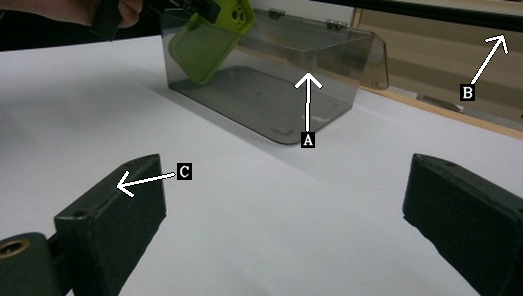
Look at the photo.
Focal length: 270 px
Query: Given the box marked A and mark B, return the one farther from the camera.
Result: Mark B
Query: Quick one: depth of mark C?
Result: 7 cm
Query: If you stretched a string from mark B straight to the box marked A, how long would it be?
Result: 128 cm
